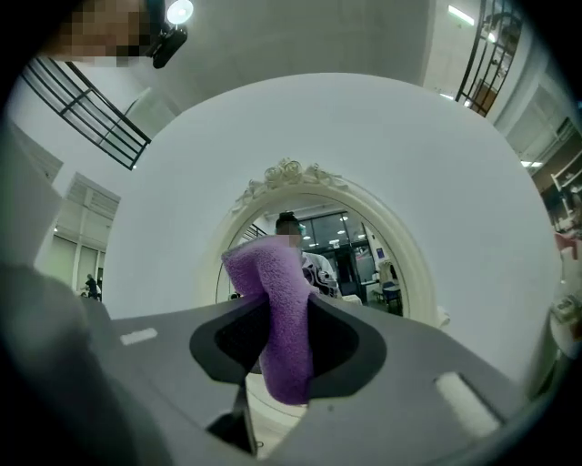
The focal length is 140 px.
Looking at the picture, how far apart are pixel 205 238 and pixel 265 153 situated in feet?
1.085

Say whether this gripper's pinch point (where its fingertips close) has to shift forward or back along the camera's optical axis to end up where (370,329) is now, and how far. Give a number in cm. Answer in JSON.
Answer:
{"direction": "back", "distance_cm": 5.2}

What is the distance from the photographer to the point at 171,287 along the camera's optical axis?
1.132ft

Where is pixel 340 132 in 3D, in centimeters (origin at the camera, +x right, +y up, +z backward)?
(16.3, 31.7, -38.4)

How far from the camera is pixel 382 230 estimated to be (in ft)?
0.852

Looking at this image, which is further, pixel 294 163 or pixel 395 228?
pixel 294 163

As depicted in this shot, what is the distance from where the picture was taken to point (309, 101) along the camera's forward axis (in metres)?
0.510

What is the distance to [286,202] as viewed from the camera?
37.1 centimetres

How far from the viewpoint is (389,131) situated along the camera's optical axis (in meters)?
0.347

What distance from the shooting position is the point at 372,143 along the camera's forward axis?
1.118 feet

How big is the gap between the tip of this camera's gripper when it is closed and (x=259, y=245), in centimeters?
4.4

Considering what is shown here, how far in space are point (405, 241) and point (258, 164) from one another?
441 millimetres

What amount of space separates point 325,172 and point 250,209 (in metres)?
0.212

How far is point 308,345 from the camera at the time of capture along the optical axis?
0.091 m

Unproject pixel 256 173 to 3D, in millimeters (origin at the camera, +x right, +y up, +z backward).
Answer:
(-103, 168, -393)

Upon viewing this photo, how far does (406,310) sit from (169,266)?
2.234ft

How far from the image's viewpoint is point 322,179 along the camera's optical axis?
313mm

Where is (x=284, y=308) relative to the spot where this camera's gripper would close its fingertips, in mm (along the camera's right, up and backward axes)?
(2, -7, 11)

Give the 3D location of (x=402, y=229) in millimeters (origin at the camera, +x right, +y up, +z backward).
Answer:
(227, -2, -236)

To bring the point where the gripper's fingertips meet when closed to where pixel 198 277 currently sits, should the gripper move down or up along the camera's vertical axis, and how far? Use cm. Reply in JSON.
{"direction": "down", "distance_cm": 8.1}

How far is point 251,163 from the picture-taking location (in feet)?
1.374

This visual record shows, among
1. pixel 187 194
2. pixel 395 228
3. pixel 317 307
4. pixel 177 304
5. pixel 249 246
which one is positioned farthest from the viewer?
pixel 187 194

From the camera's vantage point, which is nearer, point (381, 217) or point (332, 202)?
point (381, 217)

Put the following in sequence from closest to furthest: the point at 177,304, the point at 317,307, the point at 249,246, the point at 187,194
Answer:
the point at 317,307
the point at 249,246
the point at 177,304
the point at 187,194

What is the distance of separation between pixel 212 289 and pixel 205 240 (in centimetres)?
14.0

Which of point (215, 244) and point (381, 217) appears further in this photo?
point (215, 244)

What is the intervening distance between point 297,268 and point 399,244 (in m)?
0.243
